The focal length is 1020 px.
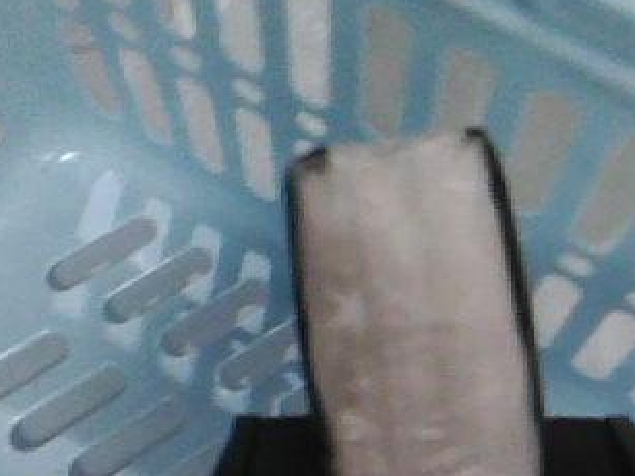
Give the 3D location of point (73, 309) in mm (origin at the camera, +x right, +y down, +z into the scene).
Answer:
(-78, 23, 337)

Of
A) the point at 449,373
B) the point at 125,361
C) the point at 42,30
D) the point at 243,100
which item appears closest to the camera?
the point at 449,373

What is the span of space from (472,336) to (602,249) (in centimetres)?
15.4

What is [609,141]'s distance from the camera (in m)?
0.196

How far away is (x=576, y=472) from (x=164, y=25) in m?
0.191

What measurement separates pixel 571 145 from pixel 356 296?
12.4 cm

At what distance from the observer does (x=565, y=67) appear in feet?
0.608

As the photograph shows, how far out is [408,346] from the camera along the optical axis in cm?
9.1

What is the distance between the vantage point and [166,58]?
280 millimetres

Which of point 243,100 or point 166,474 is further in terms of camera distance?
point 166,474

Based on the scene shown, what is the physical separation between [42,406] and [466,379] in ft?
0.847

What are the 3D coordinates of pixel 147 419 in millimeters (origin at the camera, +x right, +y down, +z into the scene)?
(-52, 56, 323)

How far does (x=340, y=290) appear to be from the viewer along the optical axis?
0.305ft

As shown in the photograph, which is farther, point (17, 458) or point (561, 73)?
point (17, 458)

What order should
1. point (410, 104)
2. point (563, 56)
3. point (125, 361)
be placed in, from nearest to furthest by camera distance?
point (563, 56) < point (410, 104) < point (125, 361)

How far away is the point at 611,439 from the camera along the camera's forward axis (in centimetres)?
10.7

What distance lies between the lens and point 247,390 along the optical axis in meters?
0.325

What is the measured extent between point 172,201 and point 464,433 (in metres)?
0.269

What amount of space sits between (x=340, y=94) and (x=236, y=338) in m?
0.116

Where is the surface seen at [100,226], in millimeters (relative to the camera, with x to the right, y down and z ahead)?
(-72, -4, 348)

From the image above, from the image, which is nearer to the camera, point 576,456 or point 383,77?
point 576,456

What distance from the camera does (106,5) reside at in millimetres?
271

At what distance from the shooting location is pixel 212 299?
337 mm
